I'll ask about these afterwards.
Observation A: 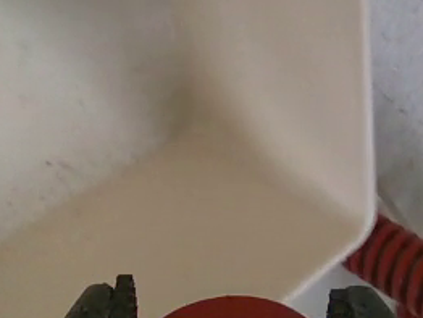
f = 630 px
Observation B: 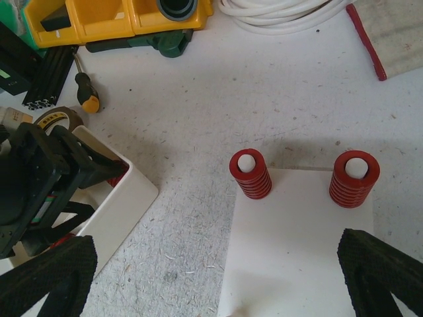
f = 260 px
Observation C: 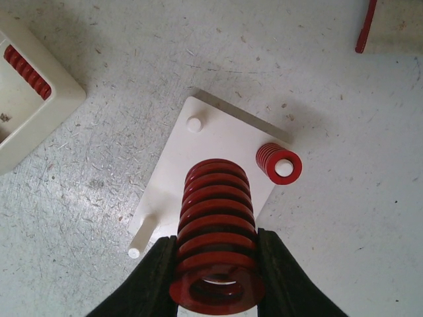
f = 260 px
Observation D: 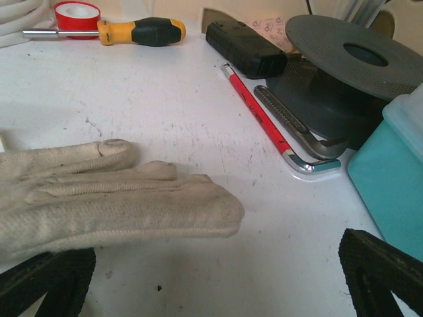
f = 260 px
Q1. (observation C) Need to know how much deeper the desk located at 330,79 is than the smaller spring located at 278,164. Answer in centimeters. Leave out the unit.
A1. 5.5

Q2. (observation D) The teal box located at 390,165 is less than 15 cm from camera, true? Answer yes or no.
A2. No

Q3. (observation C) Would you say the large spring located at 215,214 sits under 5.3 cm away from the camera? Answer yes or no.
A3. No

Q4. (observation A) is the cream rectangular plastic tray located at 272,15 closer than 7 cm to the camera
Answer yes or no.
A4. No

